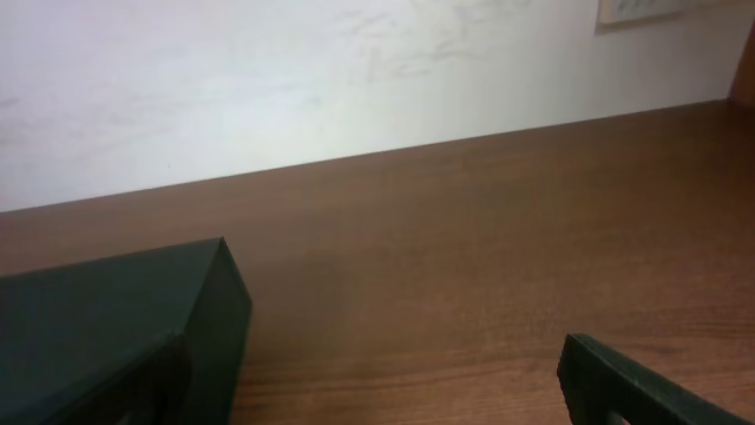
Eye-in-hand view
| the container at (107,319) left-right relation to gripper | Left |
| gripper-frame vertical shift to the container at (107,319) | 10.0 cm down |
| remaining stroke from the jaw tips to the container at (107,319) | 12.7 cm |
